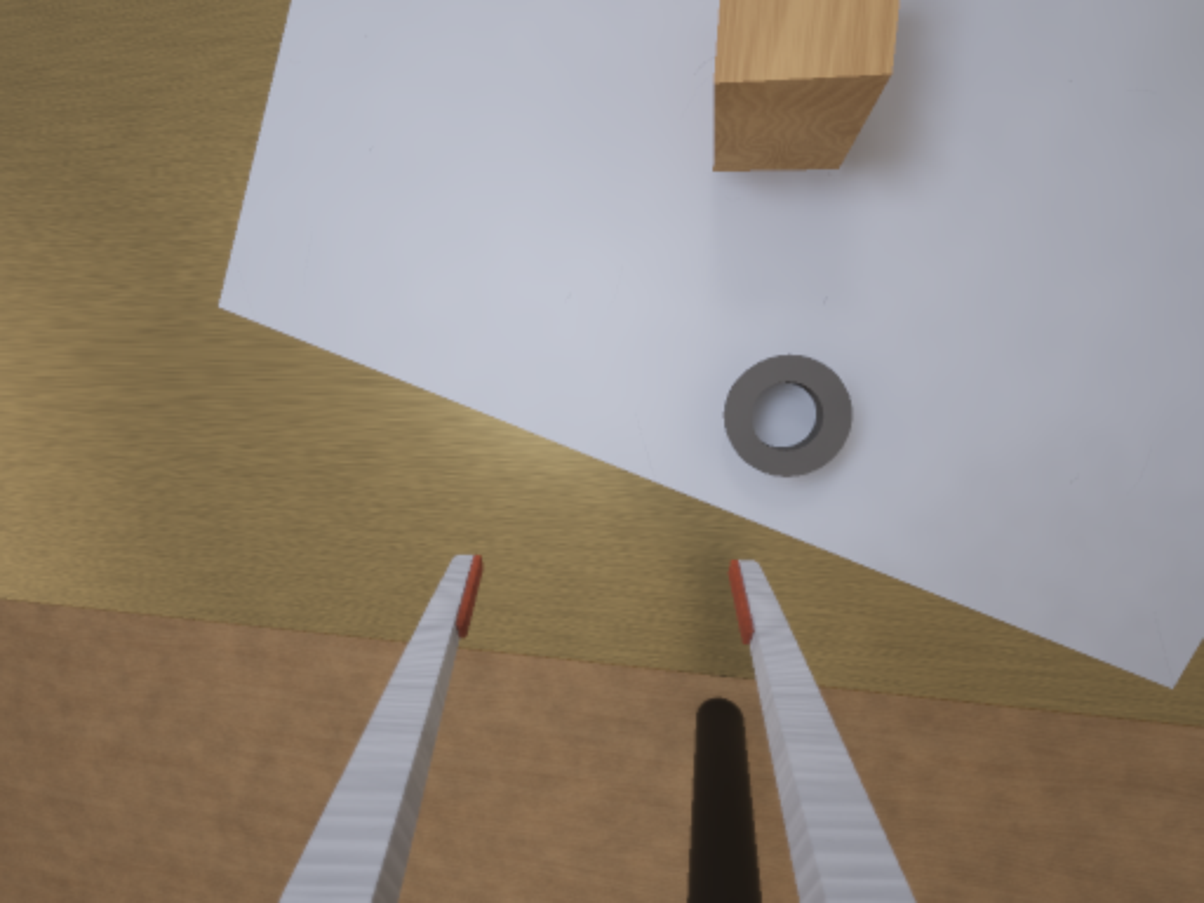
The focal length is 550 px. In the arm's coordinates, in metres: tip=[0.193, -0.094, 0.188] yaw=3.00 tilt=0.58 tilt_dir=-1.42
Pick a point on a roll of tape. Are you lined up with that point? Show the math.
Roll of tape: at (826, 415)
Spot straight below the gripper: (655, 484)
Offset right in the image ≈ 0.079 m
Offset up in the image ≈ 0.040 m
Image right, in the arm's axes = (cos(yaw), sin(yaw)) = (cos(3.00), sin(3.00)) = (-0.990, 0.141)
Image up, in the arm's axes = (-sin(yaw), cos(yaw)) = (-0.141, -0.990)
Move = offset right × image right + offset up × image up = 0.079 × (-0.990, 0.141) + 0.040 × (-0.141, -0.990) = (-0.084, -0.028) m
Goal = tip + move = (0.193, -0.094) + (-0.084, -0.028) = (0.109, -0.122) m
Length of the move = √((-0.084)² + (-0.028)²) = 0.089 m
Lined up (within 0.02 m)? 0.089 ≥ 0.02, so no
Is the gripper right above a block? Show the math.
Block: at (798, 81)
Spot straight below the gripper: (655, 484)
Offset right in the image ≈ 0.052 m
Offset up in the image ≈ 0.155 m
Image right, in the arm's axes = (cos(yaw), sin(yaw)) = (cos(3.00), sin(3.00)) = (-0.990, 0.141)
Image up, in the arm's axes = (-sin(yaw), cos(yaw)) = (-0.141, -0.990)
Move = offset right × image right + offset up × image up = 0.052 × (-0.990, 0.141) + 0.155 × (-0.141, -0.990) = (-0.073, -0.146) m
Goal = tip + move = (0.193, -0.094) + (-0.073, -0.146) = (0.120, -0.240) m
Length of the move = √((-0.073)² + (-0.146)²) = 0.163 m
Lined up (within 0.02 m)? 0.163 ≥ 0.02, so no
